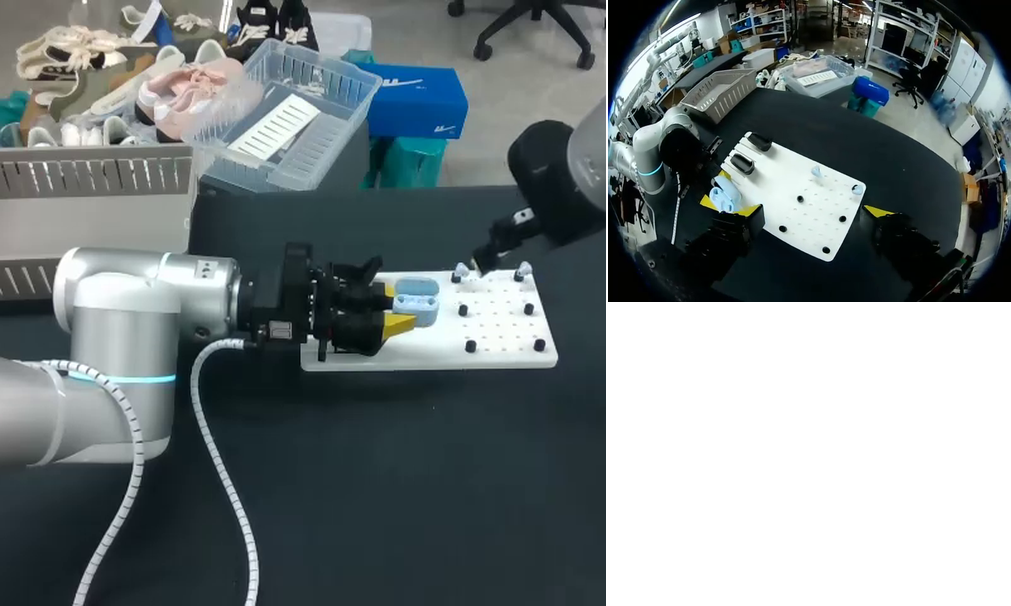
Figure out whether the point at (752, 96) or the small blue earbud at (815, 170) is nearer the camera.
The small blue earbud at (815, 170)
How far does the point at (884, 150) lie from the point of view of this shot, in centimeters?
28.4cm
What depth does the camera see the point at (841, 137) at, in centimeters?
30.1cm
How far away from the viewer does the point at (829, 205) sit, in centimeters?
21.9cm
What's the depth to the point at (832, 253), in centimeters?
17.7cm
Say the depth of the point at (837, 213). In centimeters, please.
21.2cm
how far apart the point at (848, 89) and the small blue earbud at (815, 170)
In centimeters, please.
64.6cm
